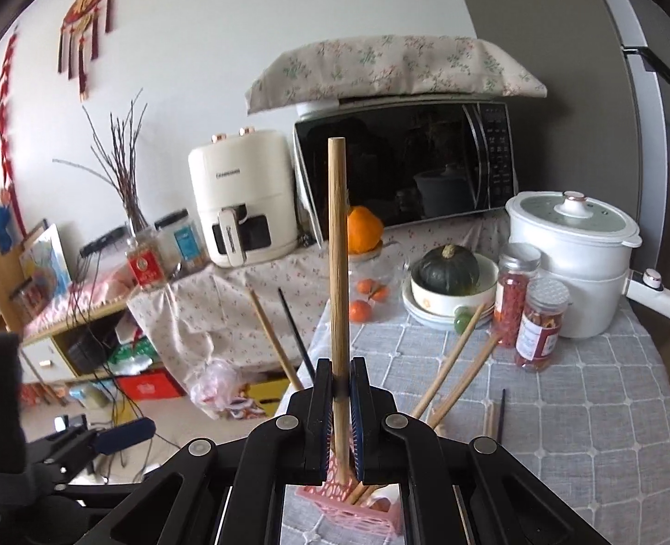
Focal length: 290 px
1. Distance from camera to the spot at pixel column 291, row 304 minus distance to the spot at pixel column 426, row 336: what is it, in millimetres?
around 221 mm
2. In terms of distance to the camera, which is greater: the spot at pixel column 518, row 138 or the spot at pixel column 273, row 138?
the spot at pixel column 518, row 138
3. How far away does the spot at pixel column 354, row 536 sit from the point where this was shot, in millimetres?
around 183 mm
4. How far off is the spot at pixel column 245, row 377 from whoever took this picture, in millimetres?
around 637 mm
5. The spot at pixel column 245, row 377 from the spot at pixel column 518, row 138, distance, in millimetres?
around 1002 mm
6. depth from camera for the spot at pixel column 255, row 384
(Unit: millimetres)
around 655 mm
